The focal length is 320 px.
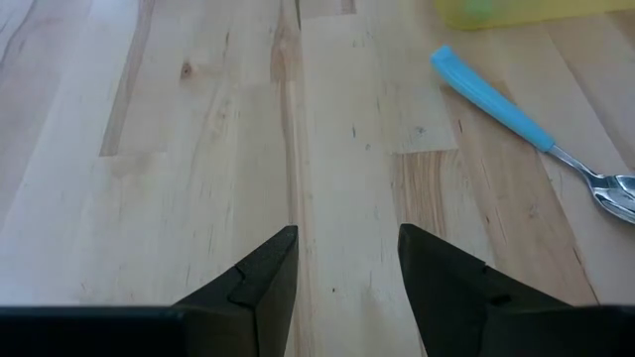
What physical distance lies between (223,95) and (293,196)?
9.0 centimetres

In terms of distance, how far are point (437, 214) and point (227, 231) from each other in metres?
0.111

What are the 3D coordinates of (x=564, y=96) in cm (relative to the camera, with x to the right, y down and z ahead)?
(15.3, -5.4, 20.0)

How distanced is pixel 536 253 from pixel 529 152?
0.196 feet

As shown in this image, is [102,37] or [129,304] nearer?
[129,304]

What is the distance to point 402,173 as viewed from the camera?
18.2 centimetres

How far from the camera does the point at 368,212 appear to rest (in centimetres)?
17.2

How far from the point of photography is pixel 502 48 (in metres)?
0.222

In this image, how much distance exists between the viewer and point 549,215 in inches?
6.53

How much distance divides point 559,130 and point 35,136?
32.9 cm

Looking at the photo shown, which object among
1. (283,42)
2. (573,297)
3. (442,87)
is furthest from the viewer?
(283,42)

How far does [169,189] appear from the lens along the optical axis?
0.184 m

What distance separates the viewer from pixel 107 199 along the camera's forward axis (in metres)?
0.184

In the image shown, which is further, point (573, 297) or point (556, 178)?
point (556, 178)

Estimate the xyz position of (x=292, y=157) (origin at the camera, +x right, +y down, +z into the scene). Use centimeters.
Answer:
(-1.7, -1.5, 19.0)

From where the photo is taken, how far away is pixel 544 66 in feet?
0.696

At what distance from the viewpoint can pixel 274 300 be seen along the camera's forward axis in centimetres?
7.2

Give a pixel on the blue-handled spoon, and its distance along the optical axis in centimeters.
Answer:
[497, 99], 18.9 centimeters
